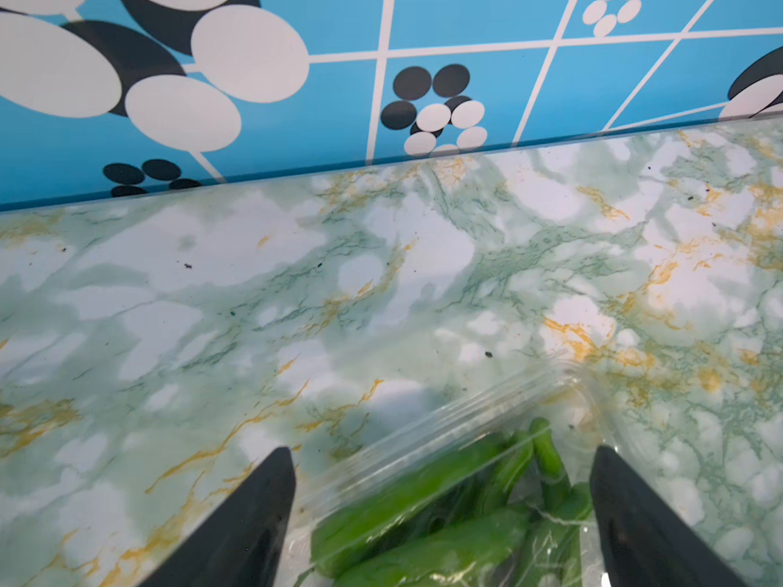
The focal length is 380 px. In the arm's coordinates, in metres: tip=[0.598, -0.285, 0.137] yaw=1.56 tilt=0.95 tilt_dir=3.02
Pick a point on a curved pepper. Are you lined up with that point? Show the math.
Curved pepper: pixel (414, 578)
Going straight down, the gripper lands at: (401, 462)
Gap right in the picture ≈ 0.004 m
Gap up in the picture ≈ -0.037 m
Picture right, in the arm's axes = (cos(yaw), sin(yaw)) = (cos(1.56), sin(1.56)) = (0.011, 1.000)
Picture up, in the arm's axes = (-sin(yaw), cos(yaw)) = (-1.000, 0.011)
Move = gap right × picture right + gap up × picture up = 0.004 × (0.011, 1.000) + (-0.037) × (-1.000, 0.011) = (0.037, 0.004) m
New position = tip + move = (0.598, -0.285) + (0.037, 0.004) = (0.635, -0.281) m
Distance to move = √(0.037² + 0.004²) = 0.037 m
Lined up (within 0.02 m)? 0.037 ≥ 0.02, so no
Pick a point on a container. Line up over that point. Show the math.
Container: pixel (396, 543)
Going straight down, the gripper lands at: (401, 462)
Gap right in the picture ≈ -0.002 m
Gap up in the picture ≈ -0.030 m
Picture right, in the arm's axes = (cos(yaw), sin(yaw)) = (cos(1.56), sin(1.56)) = (0.011, 1.000)
Picture up, in the arm's axes = (-sin(yaw), cos(yaw)) = (-1.000, 0.011)
Move = gap right × picture right + gap up × picture up = -0.002 × (0.011, 1.000) + (-0.030) × (-1.000, 0.011) = (0.030, -0.002) m
New position = tip + move = (0.598, -0.285) + (0.030, -0.002) = (0.628, -0.287) m
Distance to move = √(0.030² + (-0.002)²) = 0.030 m
Lined up to begin with (within 0.02 m)? 0.030 ≥ 0.02, so no
